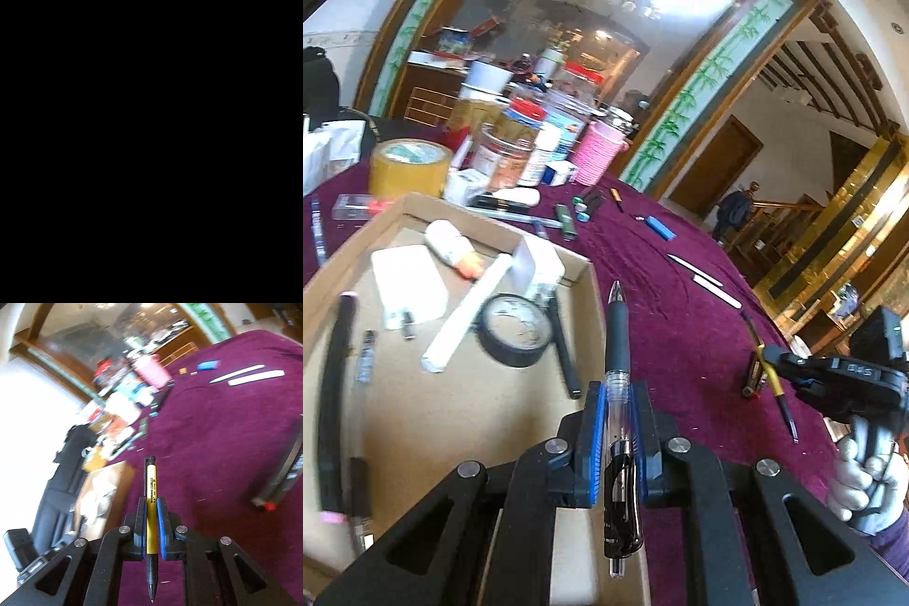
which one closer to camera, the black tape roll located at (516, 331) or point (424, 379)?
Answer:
point (424, 379)
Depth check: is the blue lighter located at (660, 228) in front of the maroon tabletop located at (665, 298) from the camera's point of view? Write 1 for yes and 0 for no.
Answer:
0
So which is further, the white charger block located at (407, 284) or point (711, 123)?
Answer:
point (711, 123)
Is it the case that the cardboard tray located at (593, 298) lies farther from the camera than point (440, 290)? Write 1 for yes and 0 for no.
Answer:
1
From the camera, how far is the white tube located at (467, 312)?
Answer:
7.5 inches
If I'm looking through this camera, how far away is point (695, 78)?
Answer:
42.5 inches
